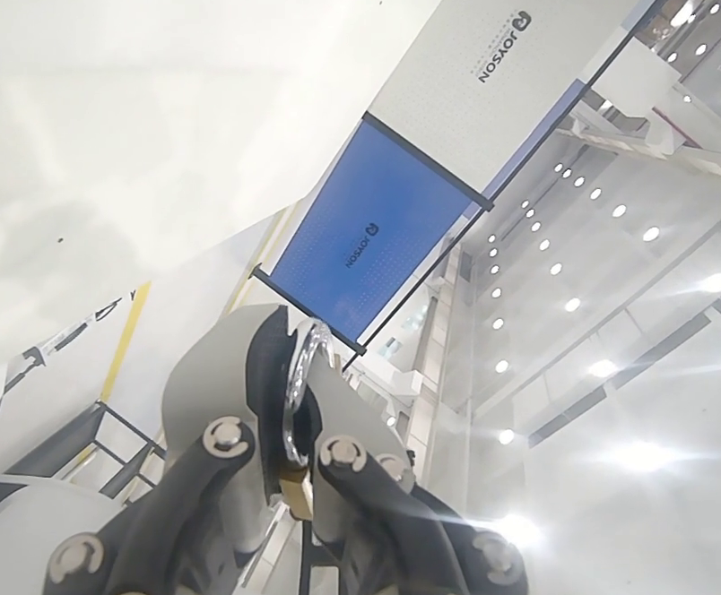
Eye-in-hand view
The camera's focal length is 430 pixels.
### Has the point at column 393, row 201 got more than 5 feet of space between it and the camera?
Yes

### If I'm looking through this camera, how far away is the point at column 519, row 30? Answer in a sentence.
The point at column 519, row 30 sits about 8.7 feet away.

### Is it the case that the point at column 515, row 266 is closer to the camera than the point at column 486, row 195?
No

